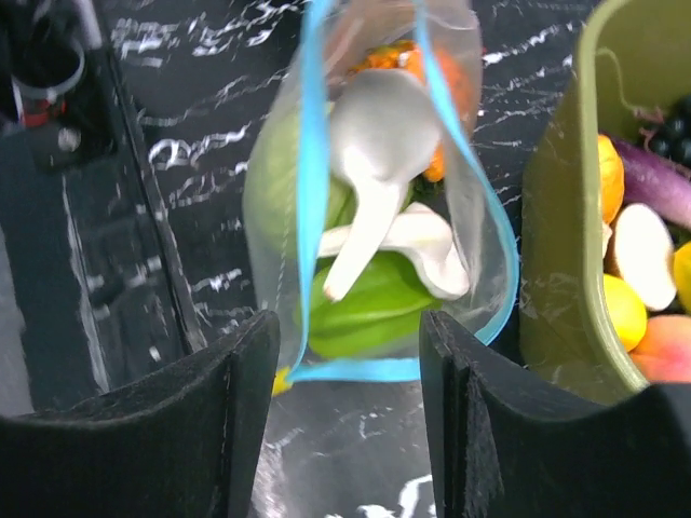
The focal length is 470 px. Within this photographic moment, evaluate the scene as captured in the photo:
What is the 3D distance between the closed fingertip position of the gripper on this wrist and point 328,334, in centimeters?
10.2

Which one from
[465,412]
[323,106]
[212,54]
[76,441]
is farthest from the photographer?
[212,54]

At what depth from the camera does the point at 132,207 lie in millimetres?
419

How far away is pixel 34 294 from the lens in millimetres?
394

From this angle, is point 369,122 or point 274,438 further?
point 274,438

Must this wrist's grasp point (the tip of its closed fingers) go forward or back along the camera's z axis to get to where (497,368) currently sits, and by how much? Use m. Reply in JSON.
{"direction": "back", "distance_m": 0.059}

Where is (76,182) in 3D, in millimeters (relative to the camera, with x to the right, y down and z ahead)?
(-237, -67, 426)

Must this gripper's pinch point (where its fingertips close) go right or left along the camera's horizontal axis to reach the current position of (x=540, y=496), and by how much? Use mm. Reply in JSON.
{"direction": "right", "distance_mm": 23}

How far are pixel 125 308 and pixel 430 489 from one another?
279 mm

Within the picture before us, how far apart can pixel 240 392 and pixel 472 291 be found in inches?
6.44

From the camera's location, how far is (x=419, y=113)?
199 mm

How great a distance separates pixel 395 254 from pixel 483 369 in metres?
0.168

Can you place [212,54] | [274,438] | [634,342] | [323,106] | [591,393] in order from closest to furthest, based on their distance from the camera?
[323,106] < [591,393] < [634,342] < [274,438] < [212,54]

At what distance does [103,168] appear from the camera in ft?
1.412

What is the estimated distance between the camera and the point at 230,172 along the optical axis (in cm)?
42.7

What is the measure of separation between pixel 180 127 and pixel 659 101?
1.351ft

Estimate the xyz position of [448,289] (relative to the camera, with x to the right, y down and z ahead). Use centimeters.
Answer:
(5.5, 1.6, 24.4)

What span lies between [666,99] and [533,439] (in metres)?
0.412

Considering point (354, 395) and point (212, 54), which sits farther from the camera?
point (212, 54)

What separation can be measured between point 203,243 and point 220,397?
33.4 centimetres

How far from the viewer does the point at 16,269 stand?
401 millimetres

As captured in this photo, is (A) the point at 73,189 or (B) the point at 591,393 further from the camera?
(A) the point at 73,189

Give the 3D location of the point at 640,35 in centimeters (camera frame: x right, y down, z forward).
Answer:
(19.9, -15.1, 30.1)

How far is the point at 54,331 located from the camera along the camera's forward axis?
1.258ft

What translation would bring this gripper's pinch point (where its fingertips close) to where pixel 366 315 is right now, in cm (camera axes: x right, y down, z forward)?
(1.0, 1.2, 10.0)

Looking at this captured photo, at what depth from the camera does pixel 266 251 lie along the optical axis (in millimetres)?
246

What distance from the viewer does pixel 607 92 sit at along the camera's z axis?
354 millimetres
